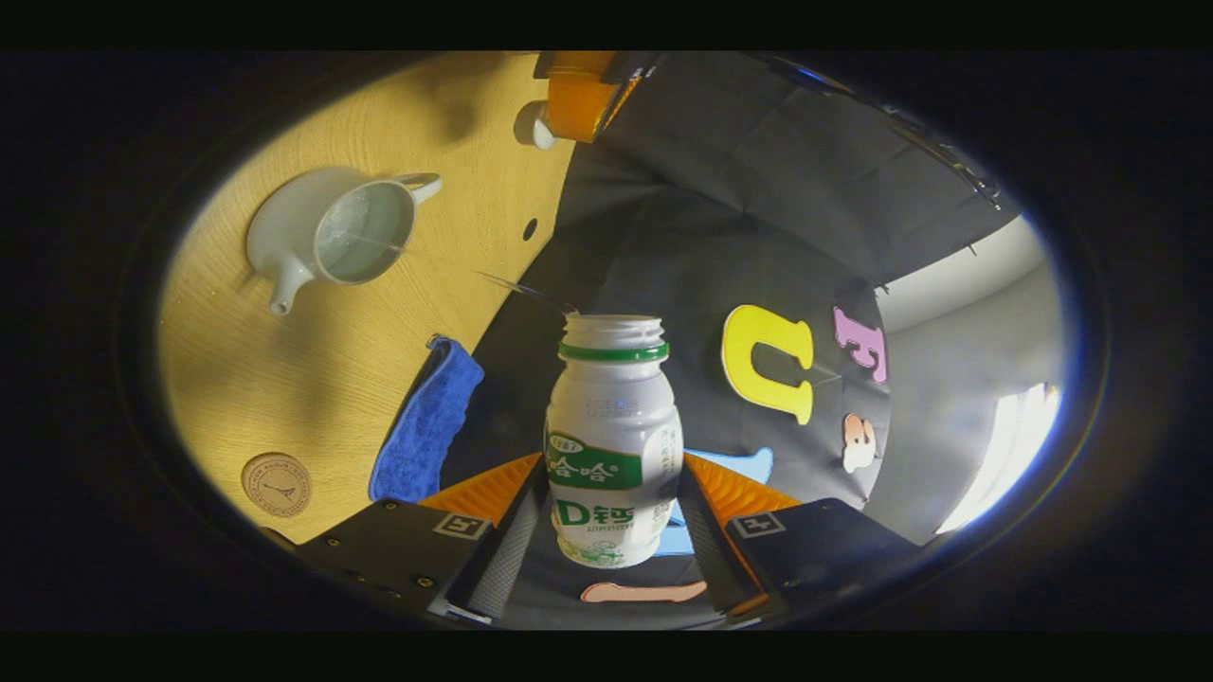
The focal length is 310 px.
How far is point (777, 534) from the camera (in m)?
0.067
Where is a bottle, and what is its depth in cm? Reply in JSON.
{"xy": [612, 429], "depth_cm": 11.0}
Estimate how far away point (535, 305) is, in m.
0.534
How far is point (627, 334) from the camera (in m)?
0.108
